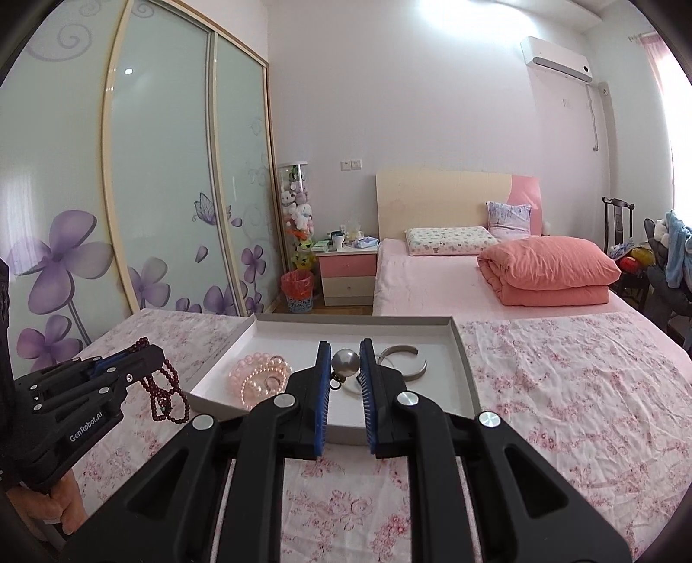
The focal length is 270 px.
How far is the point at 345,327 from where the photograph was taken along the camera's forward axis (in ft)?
1.355

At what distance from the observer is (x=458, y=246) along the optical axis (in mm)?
1688

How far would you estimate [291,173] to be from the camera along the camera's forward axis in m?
2.048

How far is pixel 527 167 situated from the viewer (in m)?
1.824

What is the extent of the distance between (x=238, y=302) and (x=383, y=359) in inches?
61.04

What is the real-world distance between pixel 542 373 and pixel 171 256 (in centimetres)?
143.4

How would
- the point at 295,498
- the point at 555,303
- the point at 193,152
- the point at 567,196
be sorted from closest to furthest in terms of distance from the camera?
the point at 295,498
the point at 555,303
the point at 193,152
the point at 567,196

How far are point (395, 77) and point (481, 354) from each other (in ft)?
7.694

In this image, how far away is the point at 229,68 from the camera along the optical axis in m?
1.330

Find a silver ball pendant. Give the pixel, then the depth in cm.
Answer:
(345,363), 11.7 cm

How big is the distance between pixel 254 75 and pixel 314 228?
1.533 m

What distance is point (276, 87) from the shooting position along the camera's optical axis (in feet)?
6.308

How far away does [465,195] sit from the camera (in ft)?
6.452

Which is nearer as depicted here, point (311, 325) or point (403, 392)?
point (403, 392)

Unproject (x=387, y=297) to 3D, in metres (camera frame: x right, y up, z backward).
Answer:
(0.199, -0.076, -1.251)

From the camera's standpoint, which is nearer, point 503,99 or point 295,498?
point 295,498

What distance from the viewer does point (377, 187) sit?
207.9 cm

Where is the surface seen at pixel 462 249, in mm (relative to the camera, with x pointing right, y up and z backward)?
(791, 213, -1685)
